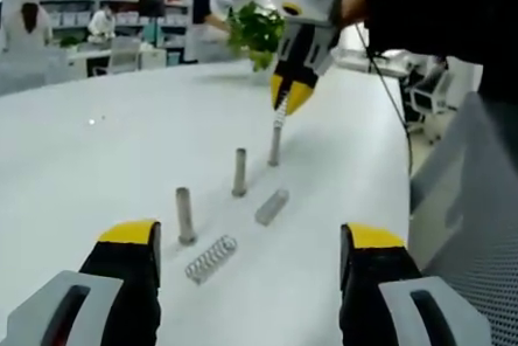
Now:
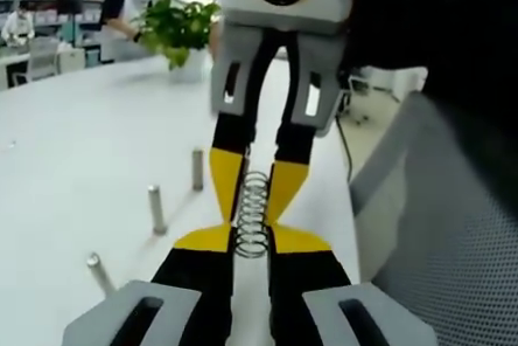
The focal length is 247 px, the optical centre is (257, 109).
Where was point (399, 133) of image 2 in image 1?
[456, 131]
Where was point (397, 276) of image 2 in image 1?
[438, 259]
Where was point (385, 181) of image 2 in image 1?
[440, 175]
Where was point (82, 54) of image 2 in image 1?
[163, 54]
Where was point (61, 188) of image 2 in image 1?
[147, 155]
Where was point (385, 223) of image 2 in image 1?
[435, 212]
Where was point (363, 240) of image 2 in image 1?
[414, 229]
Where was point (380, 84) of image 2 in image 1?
[455, 104]
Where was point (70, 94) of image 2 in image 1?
[156, 85]
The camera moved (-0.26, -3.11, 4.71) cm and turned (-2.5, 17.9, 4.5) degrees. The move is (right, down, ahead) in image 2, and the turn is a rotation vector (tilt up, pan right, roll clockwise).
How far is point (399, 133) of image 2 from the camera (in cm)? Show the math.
Match in image 1: (456, 131)
Lens distortion: too large to triangulate
Estimated depth ≈ 27.6 cm
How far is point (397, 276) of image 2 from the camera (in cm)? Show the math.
Match in image 1: (438, 259)
Lens distortion: too large to triangulate
Estimated depth ≈ 16.6 cm
